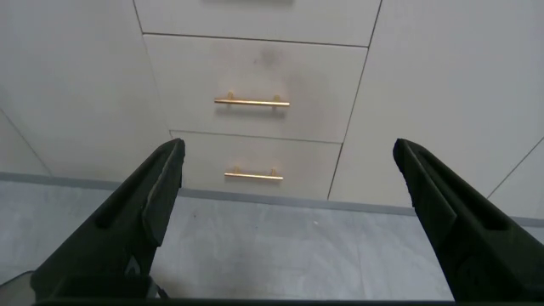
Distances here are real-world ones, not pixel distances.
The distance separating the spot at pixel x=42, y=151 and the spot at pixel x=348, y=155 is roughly 0.816 m.
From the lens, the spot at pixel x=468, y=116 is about 0.574 m away.
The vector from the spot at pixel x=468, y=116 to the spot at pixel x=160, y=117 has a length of 0.669 m.
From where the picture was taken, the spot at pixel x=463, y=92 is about 0.535 m away.
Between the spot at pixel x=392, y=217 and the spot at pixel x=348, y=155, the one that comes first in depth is the spot at pixel x=348, y=155.
